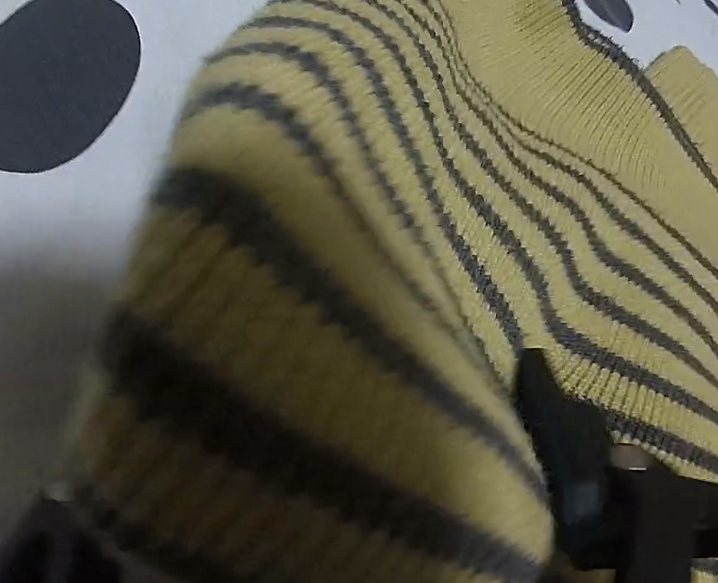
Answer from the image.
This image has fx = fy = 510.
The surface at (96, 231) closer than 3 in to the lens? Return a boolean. False
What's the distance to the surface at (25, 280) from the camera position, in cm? 10.4 cm from the camera.
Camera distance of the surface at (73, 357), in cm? Its depth is about 10.5 cm.
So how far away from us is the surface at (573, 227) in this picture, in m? It's 0.149 m away.
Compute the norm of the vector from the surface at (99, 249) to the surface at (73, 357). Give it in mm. ~27 mm
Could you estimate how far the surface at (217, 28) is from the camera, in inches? About 5.8 in from the camera.
